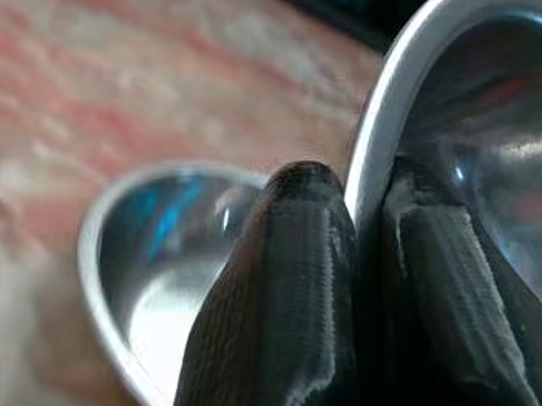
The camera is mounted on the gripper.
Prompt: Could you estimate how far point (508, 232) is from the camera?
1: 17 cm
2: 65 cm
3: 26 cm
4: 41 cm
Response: 1

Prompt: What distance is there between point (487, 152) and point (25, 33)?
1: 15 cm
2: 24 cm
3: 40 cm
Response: 3

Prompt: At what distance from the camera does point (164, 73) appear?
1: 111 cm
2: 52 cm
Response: 2

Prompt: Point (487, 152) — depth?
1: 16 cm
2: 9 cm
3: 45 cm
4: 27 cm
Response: 1

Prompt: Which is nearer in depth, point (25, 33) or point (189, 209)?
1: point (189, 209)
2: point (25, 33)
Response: 1

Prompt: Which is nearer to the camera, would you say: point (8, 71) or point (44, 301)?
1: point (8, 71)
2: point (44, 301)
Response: 2

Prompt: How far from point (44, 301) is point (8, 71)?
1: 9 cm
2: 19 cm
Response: 2

